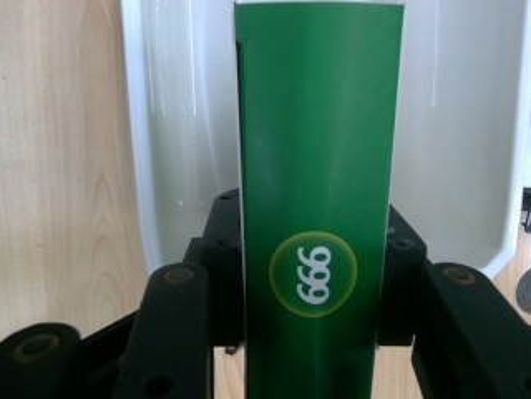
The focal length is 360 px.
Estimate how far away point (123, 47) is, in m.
0.256
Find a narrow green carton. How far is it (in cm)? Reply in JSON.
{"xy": [319, 49], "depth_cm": 6.0}
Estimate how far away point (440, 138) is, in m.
0.295
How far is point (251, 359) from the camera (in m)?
0.077
